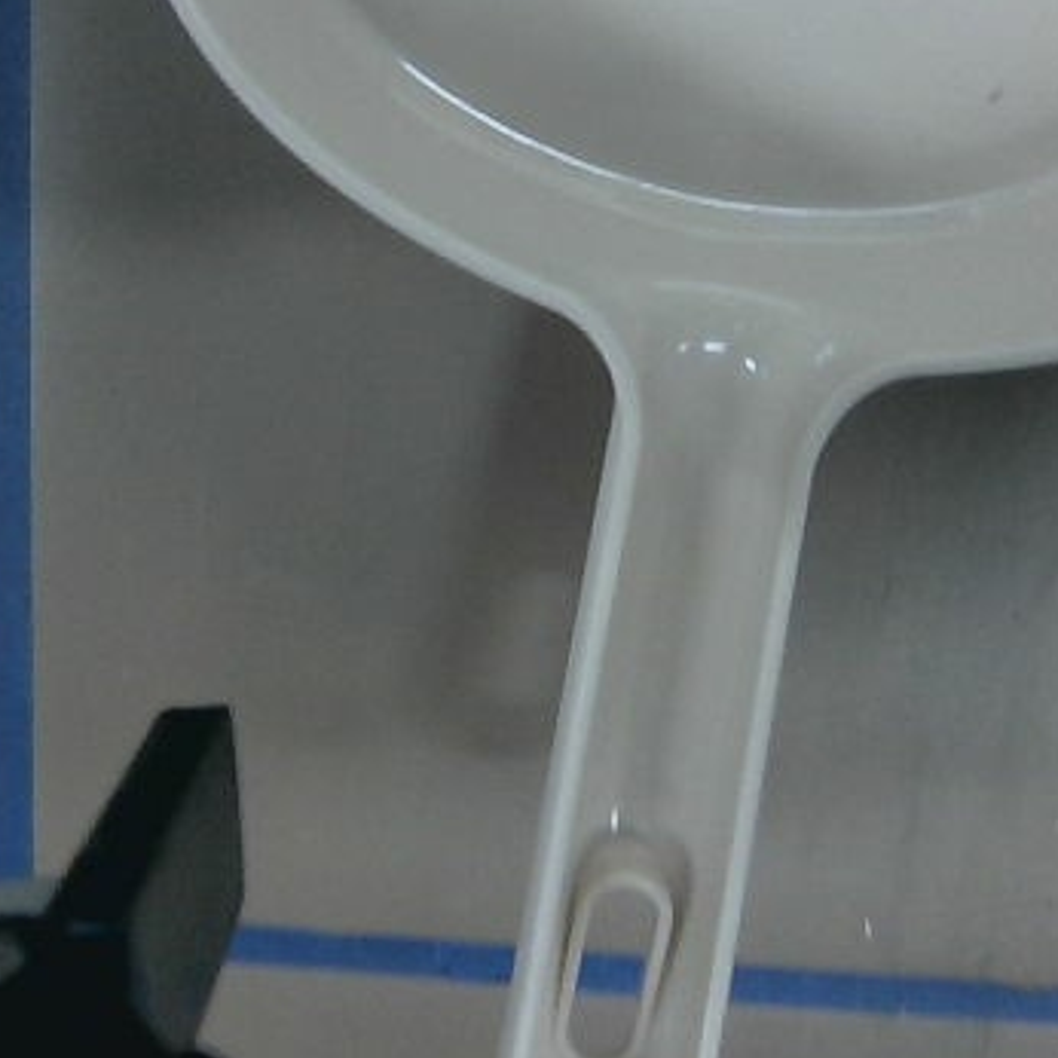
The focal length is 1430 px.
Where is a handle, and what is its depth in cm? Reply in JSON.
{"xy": [726, 411], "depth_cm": 21.8}
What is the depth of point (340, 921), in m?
0.311
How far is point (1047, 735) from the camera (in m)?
0.302
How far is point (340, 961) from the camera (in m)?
0.313
